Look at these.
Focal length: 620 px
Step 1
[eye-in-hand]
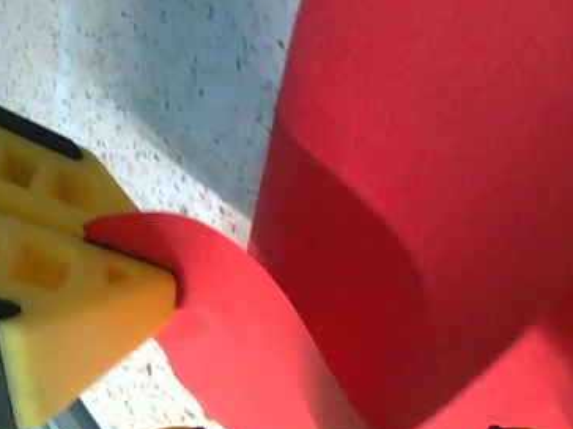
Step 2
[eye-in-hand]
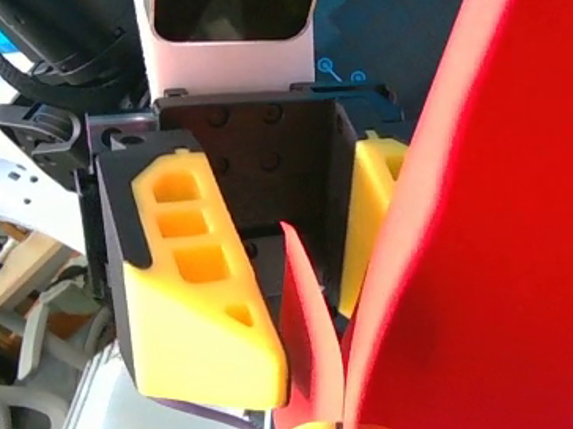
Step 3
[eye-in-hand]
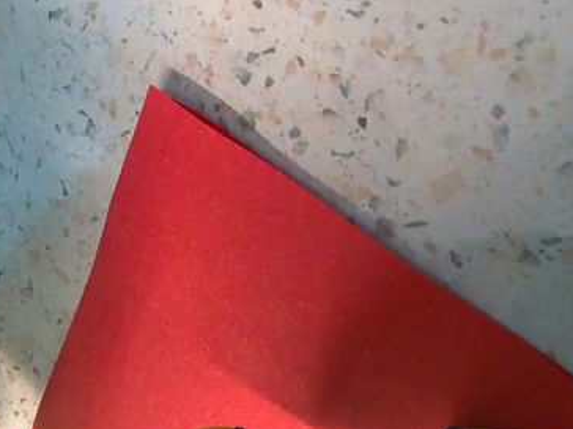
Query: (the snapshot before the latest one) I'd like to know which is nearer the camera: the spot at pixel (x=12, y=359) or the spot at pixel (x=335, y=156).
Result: spot at pixel (x=335, y=156)
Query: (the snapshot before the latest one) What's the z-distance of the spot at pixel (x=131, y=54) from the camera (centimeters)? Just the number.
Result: 24
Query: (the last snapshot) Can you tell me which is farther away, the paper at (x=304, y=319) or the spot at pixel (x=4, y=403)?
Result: spot at pixel (x=4, y=403)
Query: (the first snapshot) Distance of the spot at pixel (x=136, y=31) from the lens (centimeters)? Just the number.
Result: 19
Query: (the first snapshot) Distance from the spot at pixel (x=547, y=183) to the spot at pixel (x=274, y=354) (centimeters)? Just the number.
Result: 8
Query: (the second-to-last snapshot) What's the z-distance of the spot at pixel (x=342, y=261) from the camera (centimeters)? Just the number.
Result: 19
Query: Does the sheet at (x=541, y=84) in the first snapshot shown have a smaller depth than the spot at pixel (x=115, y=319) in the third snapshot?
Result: Yes.
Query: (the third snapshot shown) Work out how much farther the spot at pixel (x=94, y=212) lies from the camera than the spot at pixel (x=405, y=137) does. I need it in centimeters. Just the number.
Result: 4
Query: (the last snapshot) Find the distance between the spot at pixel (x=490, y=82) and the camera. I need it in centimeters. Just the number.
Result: 8
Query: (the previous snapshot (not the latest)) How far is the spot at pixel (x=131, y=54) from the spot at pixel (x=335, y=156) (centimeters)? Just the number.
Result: 10
